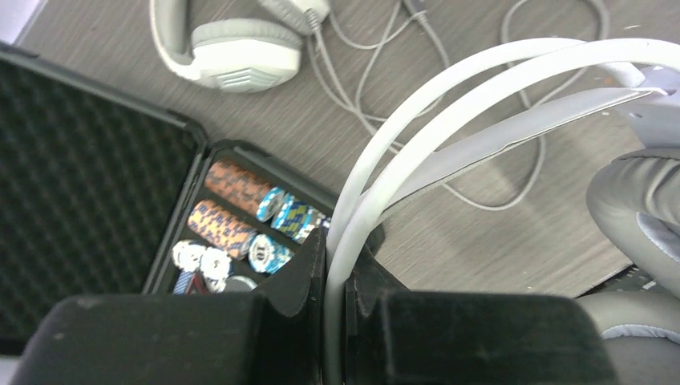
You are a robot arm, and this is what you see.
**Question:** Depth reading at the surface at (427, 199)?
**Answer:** about 0.373 m

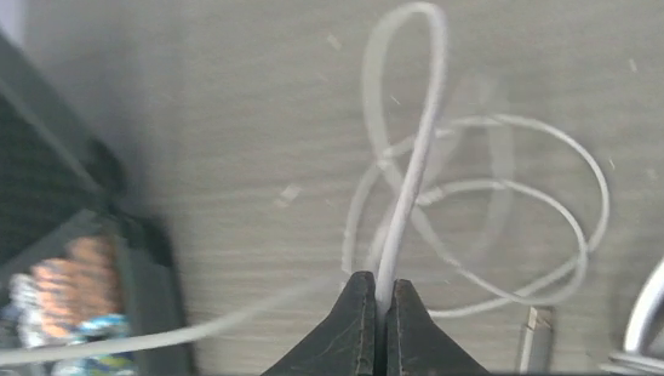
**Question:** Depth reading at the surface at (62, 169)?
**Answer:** about 0.473 m

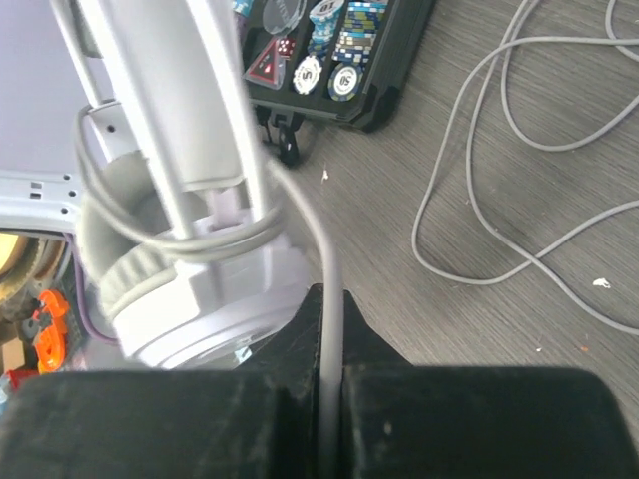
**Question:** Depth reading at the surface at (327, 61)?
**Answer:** about 0.413 m

